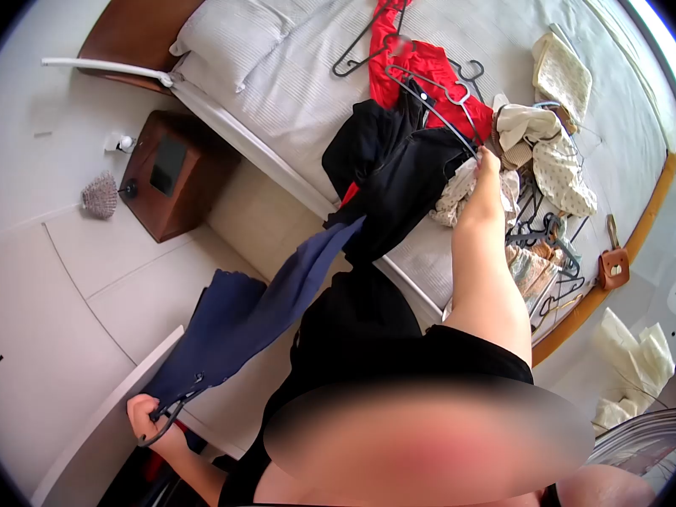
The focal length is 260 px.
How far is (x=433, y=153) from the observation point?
65.0 cm

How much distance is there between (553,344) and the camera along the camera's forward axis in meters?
0.862

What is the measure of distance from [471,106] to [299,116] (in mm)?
532

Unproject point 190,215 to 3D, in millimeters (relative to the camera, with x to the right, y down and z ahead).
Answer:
(-782, -206, 1205)

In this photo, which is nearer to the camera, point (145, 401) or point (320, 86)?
point (145, 401)

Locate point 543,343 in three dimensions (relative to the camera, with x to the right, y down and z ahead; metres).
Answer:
(0.974, 0.418, 0.878)

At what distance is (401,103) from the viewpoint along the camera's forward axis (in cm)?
63.9

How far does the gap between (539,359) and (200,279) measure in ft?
5.253

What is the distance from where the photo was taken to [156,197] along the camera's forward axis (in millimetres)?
974

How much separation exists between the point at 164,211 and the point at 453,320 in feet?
3.995

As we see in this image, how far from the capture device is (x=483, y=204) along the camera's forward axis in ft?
1.341

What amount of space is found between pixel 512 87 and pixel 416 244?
2.168ft

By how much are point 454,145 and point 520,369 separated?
2.104ft

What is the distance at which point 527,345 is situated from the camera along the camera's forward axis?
7.65 inches

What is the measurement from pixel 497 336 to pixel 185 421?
36.29 inches

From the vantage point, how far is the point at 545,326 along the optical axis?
0.816 m

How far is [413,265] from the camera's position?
33.53 inches

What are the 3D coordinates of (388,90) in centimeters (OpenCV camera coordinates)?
(15.0, -48.6, 64.7)

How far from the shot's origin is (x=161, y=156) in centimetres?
92.6
